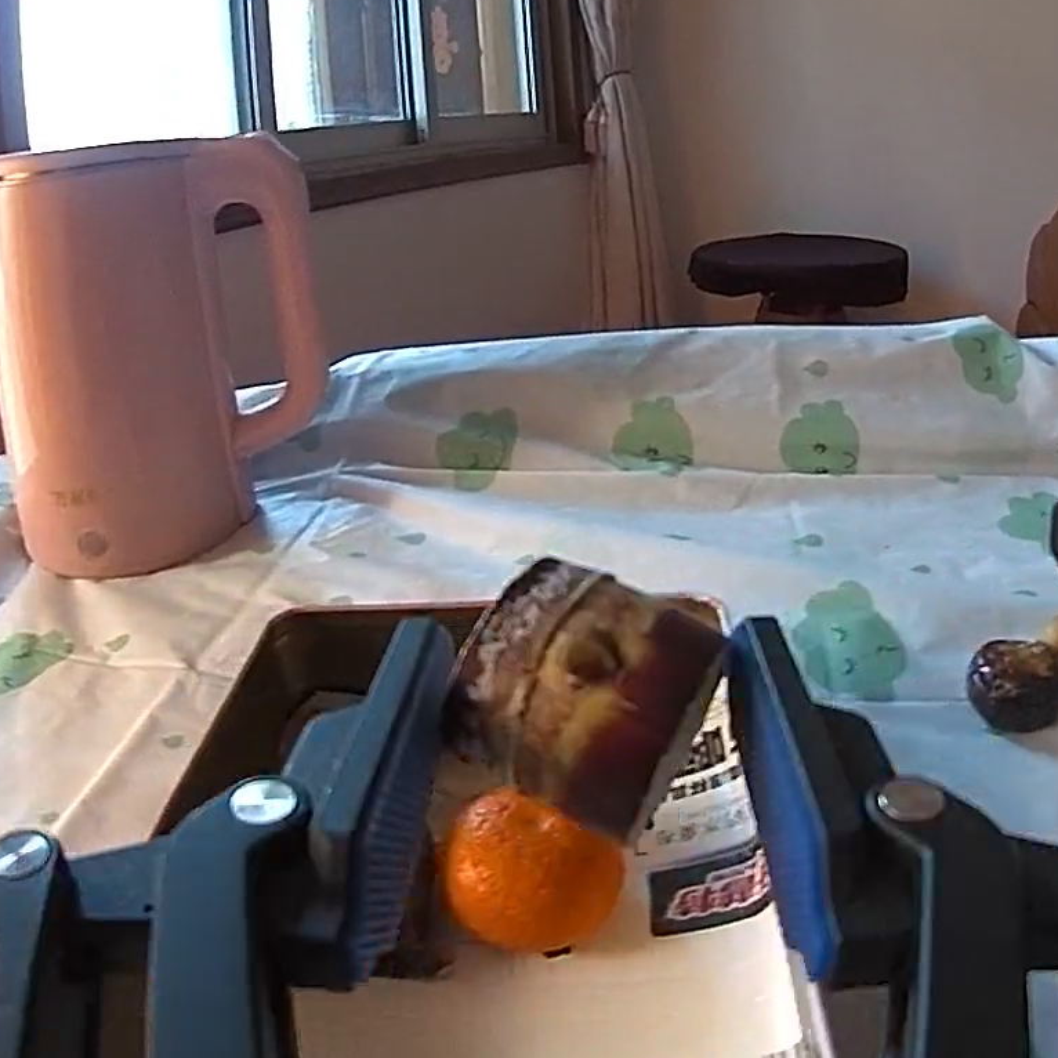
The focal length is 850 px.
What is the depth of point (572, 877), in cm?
17.6
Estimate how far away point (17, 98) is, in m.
0.886
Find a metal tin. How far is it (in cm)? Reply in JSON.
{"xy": [337, 637], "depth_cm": 26.8}
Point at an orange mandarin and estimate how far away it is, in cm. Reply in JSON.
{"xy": [533, 872], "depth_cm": 17.4}
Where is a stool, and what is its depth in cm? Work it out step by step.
Location: (800, 278)
Opposite edges: (686, 275), (909, 280)
Span in the image = √((909 − 686)² + (280 − 275)²) = 223 px
True span ≈ 58.2 cm
Depth = focal length × true span / span in the image = 850 × 58.2 / 223 = 221.8 cm
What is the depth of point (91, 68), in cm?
106.8
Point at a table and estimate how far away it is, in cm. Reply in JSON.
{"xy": [613, 450], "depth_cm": 46.1}
